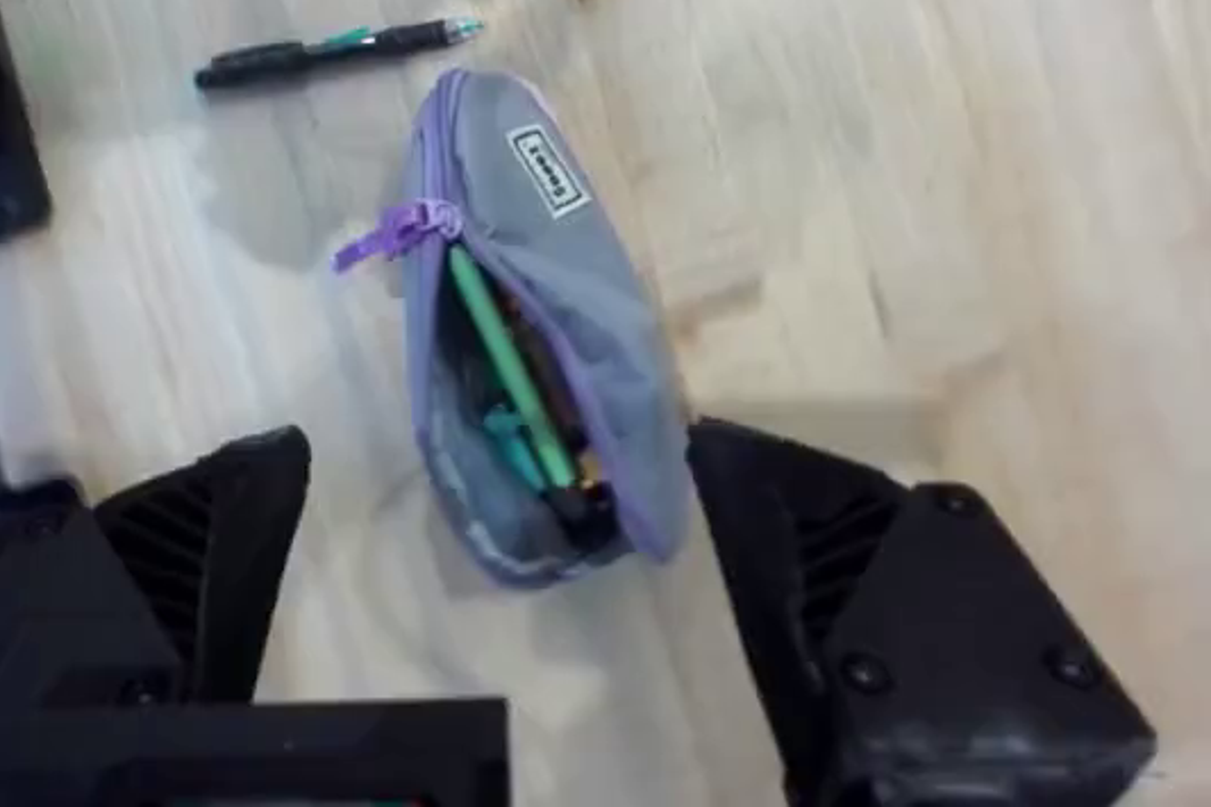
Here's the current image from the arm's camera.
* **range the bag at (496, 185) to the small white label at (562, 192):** 3.3 centimetres
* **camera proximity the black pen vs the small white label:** The small white label
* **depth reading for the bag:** 31.8 centimetres
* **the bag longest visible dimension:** 20.0 centimetres
